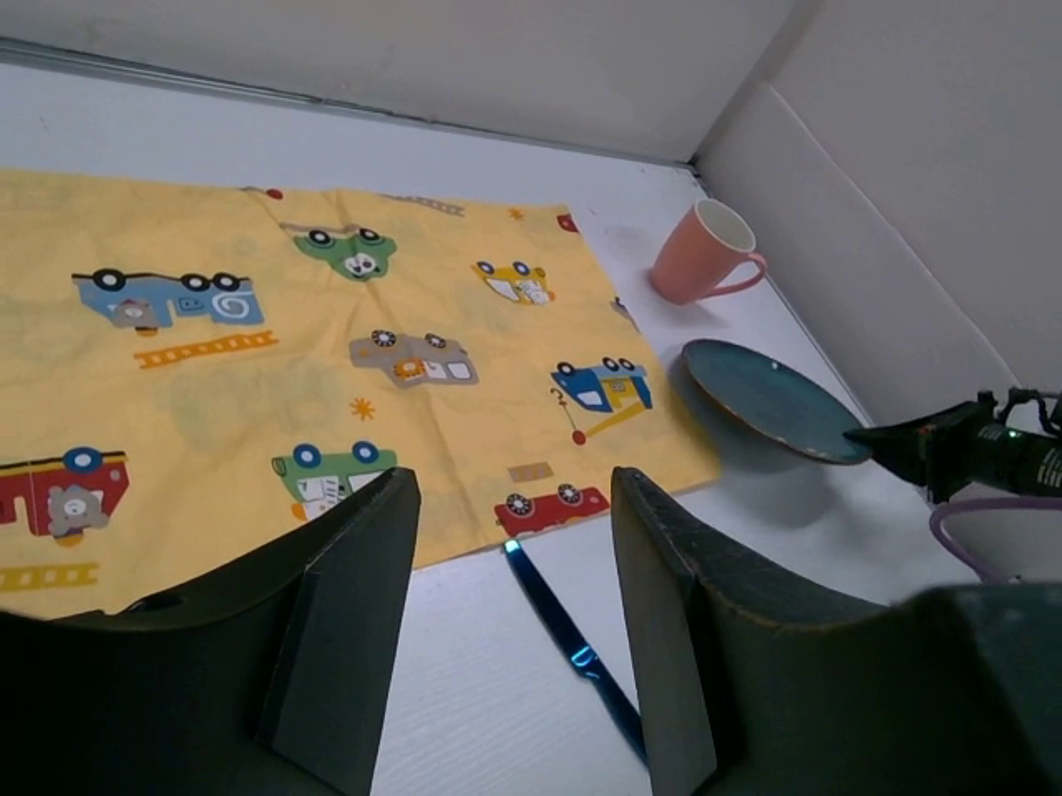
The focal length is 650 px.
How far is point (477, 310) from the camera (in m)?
0.59
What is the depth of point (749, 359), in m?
0.73
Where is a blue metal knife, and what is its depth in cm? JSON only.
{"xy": [569, 627], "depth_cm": 45.9}
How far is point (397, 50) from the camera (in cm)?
67.8
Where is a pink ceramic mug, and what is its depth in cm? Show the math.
Position in the image: (704, 252)
Endpoints: (679, 306), (743, 219)
Size in the image = sqrt((743 - 679)**2 + (306 - 219)**2) = 108 px
Real size ~ 11.7 cm
Distance = focal length * real size / size in the image = 650 * 11.7 / 108 = 70.4 cm
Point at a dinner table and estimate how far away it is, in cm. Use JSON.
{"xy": [498, 174], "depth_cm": 74.3}
